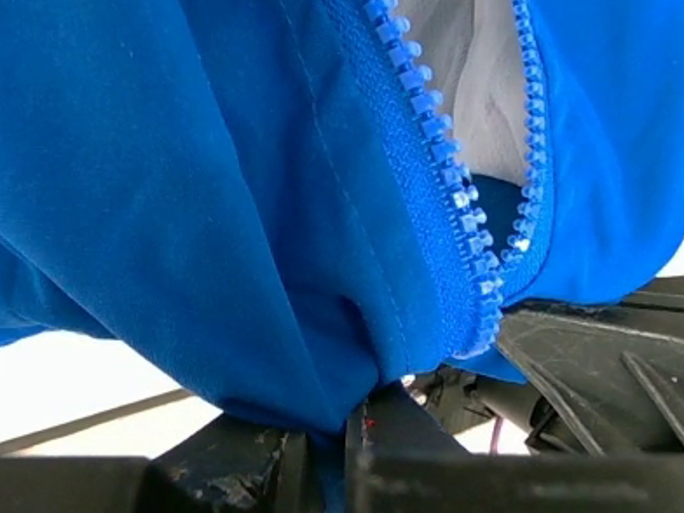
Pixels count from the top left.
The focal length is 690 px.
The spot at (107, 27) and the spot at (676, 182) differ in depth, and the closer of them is the spot at (107, 27).
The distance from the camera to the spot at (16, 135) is 0.094 metres.
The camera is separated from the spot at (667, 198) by 0.155 metres.
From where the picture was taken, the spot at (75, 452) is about 0.314 metres away.
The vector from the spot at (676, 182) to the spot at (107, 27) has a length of 0.127 metres.
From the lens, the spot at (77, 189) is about 0.096 metres away.
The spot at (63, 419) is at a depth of 0.303 metres.
